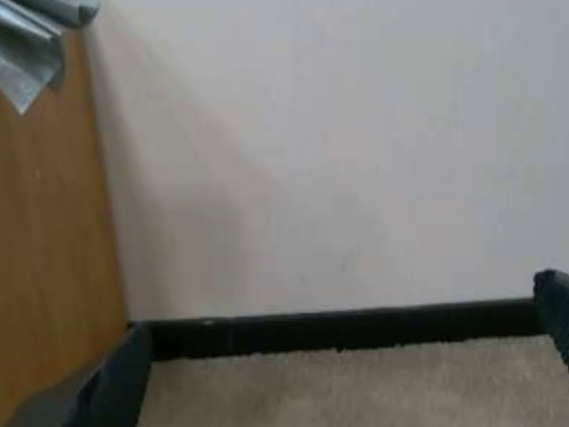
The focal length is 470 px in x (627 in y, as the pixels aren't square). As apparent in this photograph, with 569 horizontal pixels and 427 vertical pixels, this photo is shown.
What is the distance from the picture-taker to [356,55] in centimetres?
63.0

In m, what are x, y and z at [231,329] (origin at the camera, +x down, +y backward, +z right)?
(0.140, -0.766, -0.084)

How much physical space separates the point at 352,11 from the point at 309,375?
39.6 cm

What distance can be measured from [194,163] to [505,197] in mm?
451

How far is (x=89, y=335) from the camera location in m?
0.632

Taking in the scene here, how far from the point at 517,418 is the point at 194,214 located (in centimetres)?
49.8

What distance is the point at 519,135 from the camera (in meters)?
0.651

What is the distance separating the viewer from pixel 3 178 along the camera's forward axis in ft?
1.513

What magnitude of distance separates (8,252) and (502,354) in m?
0.656

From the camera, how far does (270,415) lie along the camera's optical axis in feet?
2.154

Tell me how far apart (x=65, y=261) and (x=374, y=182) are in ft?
1.345

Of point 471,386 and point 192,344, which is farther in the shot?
point 192,344

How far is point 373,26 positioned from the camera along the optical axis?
2.032 ft

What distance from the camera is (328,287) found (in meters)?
0.738

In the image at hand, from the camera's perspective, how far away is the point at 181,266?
0.740 meters

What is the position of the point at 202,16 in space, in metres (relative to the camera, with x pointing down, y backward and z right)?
(-0.190, -0.627, -0.105)

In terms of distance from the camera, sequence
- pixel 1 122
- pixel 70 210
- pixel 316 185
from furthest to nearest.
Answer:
1. pixel 316 185
2. pixel 70 210
3. pixel 1 122

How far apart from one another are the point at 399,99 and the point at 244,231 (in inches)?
10.47

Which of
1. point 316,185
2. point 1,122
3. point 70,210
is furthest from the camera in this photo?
point 316,185

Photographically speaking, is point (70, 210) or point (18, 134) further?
point (70, 210)

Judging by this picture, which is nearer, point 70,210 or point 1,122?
point 1,122

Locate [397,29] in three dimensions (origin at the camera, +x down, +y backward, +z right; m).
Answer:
(-0.179, -0.618, 0.147)

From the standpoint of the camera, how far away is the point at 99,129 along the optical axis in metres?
0.678
